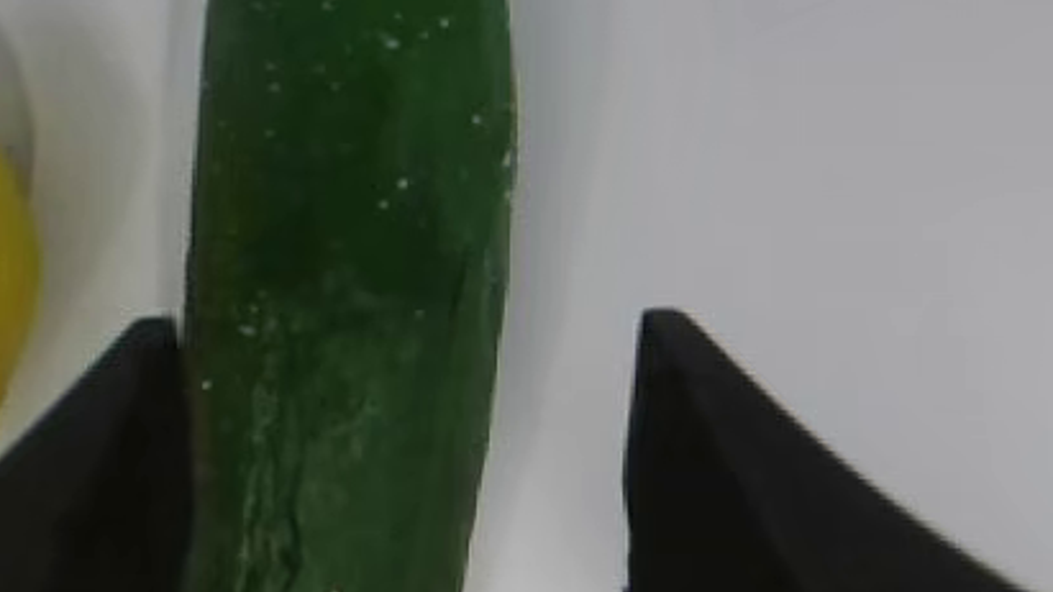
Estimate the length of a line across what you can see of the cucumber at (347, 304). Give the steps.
Real size ≈ 3.9 cm
Edges: (189, 291), (500, 317)
Size in the image = √((500 - 189)² + (317 - 291)²) = 312 px
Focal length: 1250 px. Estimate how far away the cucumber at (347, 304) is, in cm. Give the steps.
Distance from the camera = focal length × real size / size in the image = 1250 × 3.9 / 312 = 15.6 cm
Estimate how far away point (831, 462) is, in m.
0.091
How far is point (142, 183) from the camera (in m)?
0.187
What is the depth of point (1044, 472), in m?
0.208
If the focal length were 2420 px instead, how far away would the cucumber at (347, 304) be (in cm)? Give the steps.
Distance from the camera = focal length × real size / size in the image = 2420 × 3.9 / 312 = 30.2 cm
